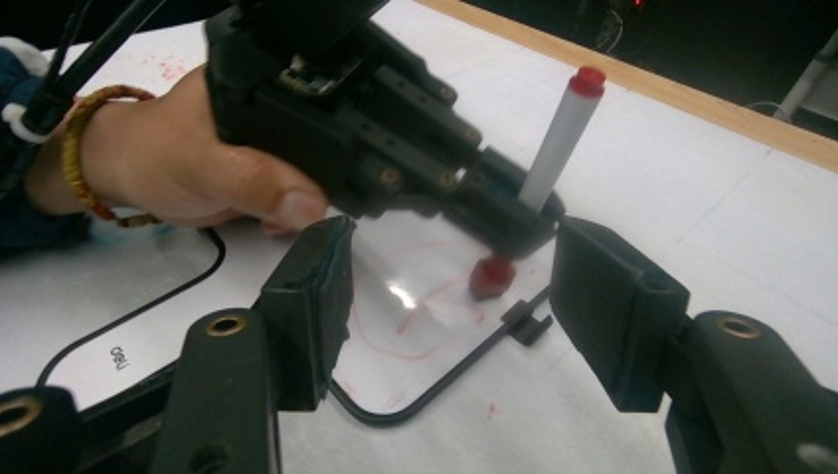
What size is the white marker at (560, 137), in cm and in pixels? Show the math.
Actual size ≈ 5.3 cm
Edges: (527, 204), (594, 70)
Apparent size = √((594 - 527)² + (204 - 70)²) = 150 px
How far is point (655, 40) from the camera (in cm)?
161.8
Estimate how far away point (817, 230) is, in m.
0.262
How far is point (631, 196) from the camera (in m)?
0.279
